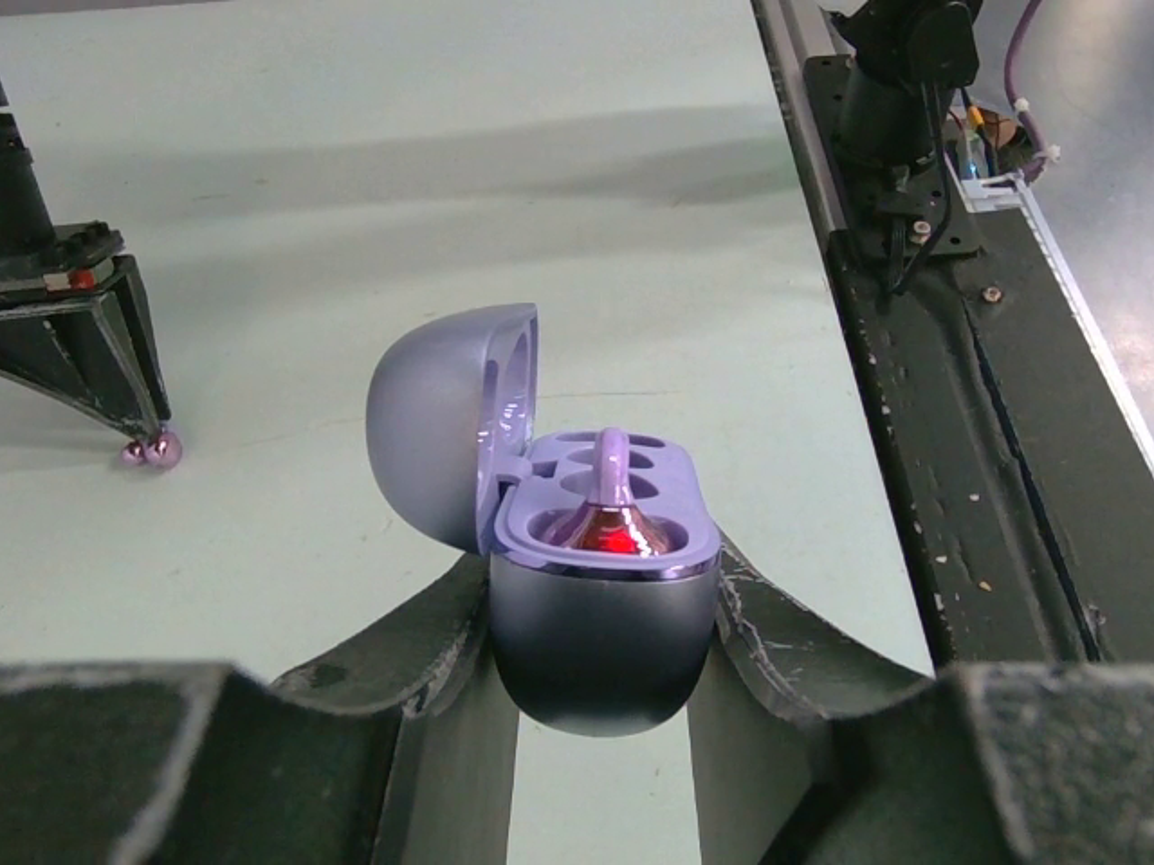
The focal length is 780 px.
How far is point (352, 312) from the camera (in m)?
0.453
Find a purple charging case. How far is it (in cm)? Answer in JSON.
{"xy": [599, 613], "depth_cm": 8.5}
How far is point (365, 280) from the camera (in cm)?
46.6
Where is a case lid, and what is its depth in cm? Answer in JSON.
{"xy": [457, 377], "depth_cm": 10.3}
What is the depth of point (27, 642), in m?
0.353
